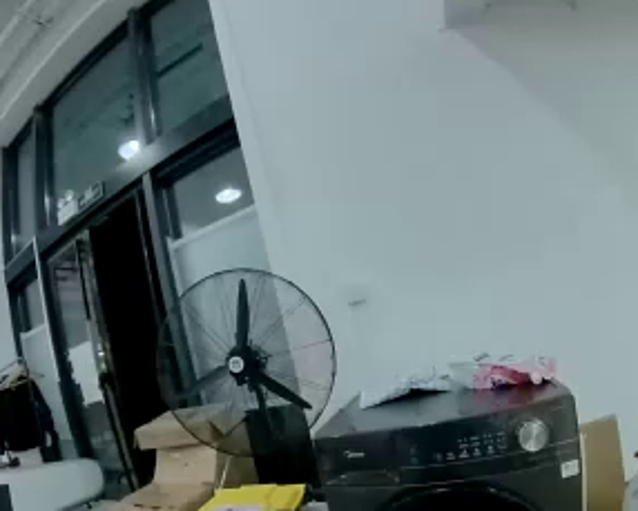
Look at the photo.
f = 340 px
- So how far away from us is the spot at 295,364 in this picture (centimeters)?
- 128.7 cm
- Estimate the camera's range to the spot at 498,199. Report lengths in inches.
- 52.7 in
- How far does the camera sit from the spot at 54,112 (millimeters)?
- 3440 mm
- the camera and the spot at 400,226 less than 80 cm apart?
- no
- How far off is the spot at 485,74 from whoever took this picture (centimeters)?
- 143.9 cm
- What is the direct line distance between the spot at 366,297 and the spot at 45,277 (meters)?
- 3.265 m
